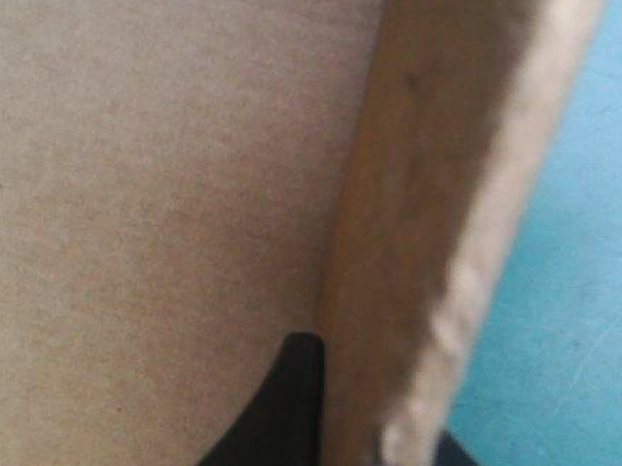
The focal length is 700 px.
distance camera the spot at pixel x=546, y=264
[inches] ~7.0 in.
Estimate the distance between the camera and the spot at pixel x=588, y=308. [inches] ~7.0 in.
I want to know how far the spot at pixel x=577, y=339 is from the camera. [inches] ~7.0 in.
depth from camera for the spot at pixel x=614, y=458
[inches] ~7.2 in.
How far is the spot at pixel x=573, y=194 from where the picture was taken, in inches? ~6.8 in.
Distance, the spot at pixel x=615, y=57 to the spot at pixel x=588, y=308, in inches? ~2.5 in.
How much distance separates the camera from the spot at pixel x=619, y=343, in inches? ~7.0 in.
